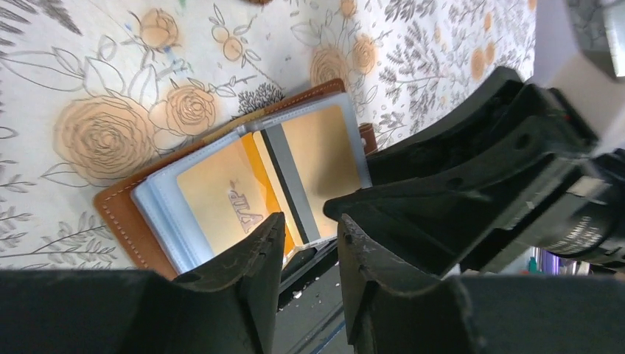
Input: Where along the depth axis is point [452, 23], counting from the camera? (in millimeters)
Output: 335 millimeters
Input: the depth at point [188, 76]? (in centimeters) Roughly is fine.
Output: 16 centimeters
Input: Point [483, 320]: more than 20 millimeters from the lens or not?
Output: yes
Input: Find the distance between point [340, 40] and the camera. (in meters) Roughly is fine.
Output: 0.23 meters
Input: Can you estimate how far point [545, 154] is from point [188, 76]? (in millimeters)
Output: 167 millimeters
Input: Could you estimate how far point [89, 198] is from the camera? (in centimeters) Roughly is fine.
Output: 14 centimeters
